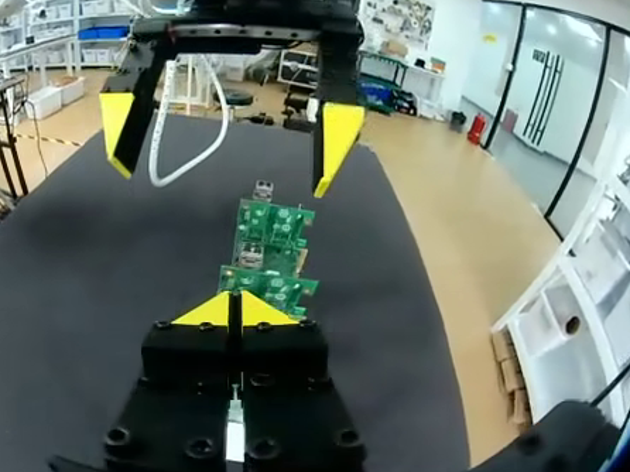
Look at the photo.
(1) The spot at pixel x=459, y=147 closer than 4900 millimetres to the lens?
Solution: Yep.
(2) If I'm looking through this camera, how far away is the spot at pixel x=447, y=373?
Solution: 326 millimetres.
(3) The spot at pixel x=352, y=106 vs the spot at pixel x=228, y=161, which is nearer the lens?
Solution: The spot at pixel x=352, y=106.
(4) The spot at pixel x=459, y=147 is how far from the spot at pixel x=40, y=55?
Solution: 5713 millimetres.
(5) How far from the camera would you say the spot at pixel x=40, y=55 is?
Solution: 2070 millimetres.
